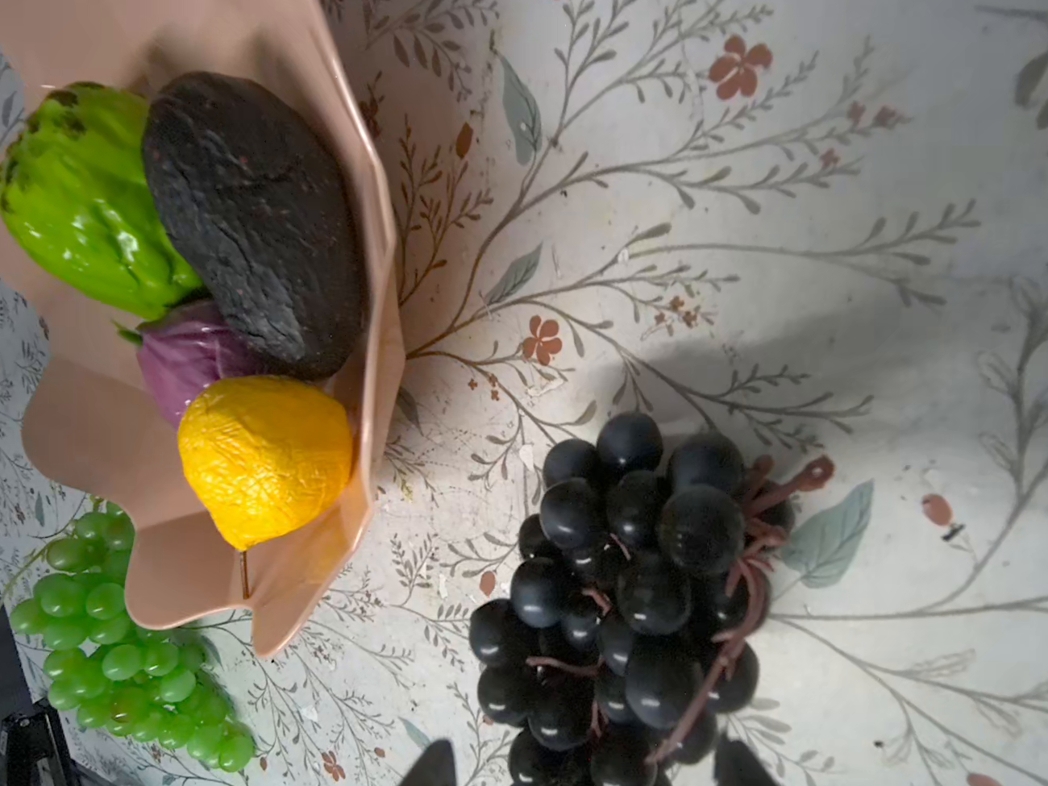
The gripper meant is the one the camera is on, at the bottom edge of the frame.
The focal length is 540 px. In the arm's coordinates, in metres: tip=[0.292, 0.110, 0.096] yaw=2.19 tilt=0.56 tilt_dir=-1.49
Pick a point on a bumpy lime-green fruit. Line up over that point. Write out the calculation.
Bumpy lime-green fruit: pixel (71, 194)
Where the gripper would land: (665, 676)
Offset right in the image ~ -0.201 m
Offset up in the image ~ 0.114 m
Image right, in the arm's axes = (cos(yaw), sin(yaw)) = (cos(2.19), sin(2.19)) = (-0.580, 0.814)
Image up, in the arm's axes = (-sin(yaw), cos(yaw)) = (-0.814, -0.580)
Move = offset right * image right + offset up * image up = -0.201 * (-0.580, 0.814) + 0.114 * (-0.814, -0.580) = (0.024, -0.230) m
Target = tip + move = (0.292, 0.110) + (0.024, -0.230) = (0.316, -0.120) m
Distance to move = sqrt(0.024**2 + (-0.230)**2) = 0.231 m
Lined up before the move (within 0.02 m)? 0.231 >= 0.02, so no
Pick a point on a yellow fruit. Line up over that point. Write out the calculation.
Yellow fruit: pixel (264, 439)
Where the gripper would land: (665, 676)
Offset right in the image ~ -0.132 m
Offset up in the image ~ 0.042 m
Image right, in the arm's axes = (cos(yaw), sin(yaw)) = (cos(2.19), sin(2.19)) = (-0.580, 0.814)
Image up, in the arm's axes = (-sin(yaw), cos(yaw)) = (-0.814, -0.580)
Move = offset right * image right + offset up * image up = -0.132 * (-0.580, 0.814) + 0.042 * (-0.814, -0.580) = (0.042, -0.132) m
Target = tip + move = (0.292, 0.110) + (0.042, -0.132) = (0.334, -0.022) m
Distance to move = sqrt(0.042**2 + (-0.132)**2) = 0.139 m
Lined up before the move (within 0.02 m)? 0.139 >= 0.02, so no
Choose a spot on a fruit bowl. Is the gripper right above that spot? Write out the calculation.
Fruit bowl: pixel (125, 39)
Where the gripper would land: (665, 676)
Offset right in the image ~ -0.223 m
Offset up in the image ~ 0.174 m
Image right, in the arm's axes = (cos(yaw), sin(yaw)) = (cos(2.19), sin(2.19)) = (-0.580, 0.814)
Image up, in the arm's axes = (-sin(yaw), cos(yaw)) = (-0.814, -0.580)
Move = offset right * image right + offset up * image up = -0.223 * (-0.580, 0.814) + 0.174 * (-0.814, -0.580) = (-0.012, -0.282) m
Target = tip + move = (0.292, 0.110) + (-0.012, -0.282) = (0.280, -0.172) m
Distance to move = sqrt((-0.012)**2 + (-0.282)**2) = 0.282 m
Lined up (within 0.02 m)? 0.282 >= 0.02, so no
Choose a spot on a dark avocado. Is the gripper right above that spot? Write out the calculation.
Dark avocado: pixel (248, 187)
Where the gripper would land: (665, 676)
Offset right in the image ~ -0.138 m
Offset up in the image ~ 0.113 m
Image right, in the arm's axes = (cos(yaw), sin(yaw)) = (cos(2.19), sin(2.19)) = (-0.580, 0.814)
Image up, in the arm's axes = (-sin(yaw), cos(yaw)) = (-0.814, -0.580)
Move = offset right * image right + offset up * image up = -0.138 * (-0.580, 0.814) + 0.113 * (-0.814, -0.580) = (-0.012, -0.178) m
Target = tip + move = (0.292, 0.110) + (-0.012, -0.178) = (0.280, -0.068) m
Distance to move = sqrt((-0.012)**2 + (-0.178)**2) = 0.178 m
Lined up (within 0.02 m)? 0.178 >= 0.02, so no
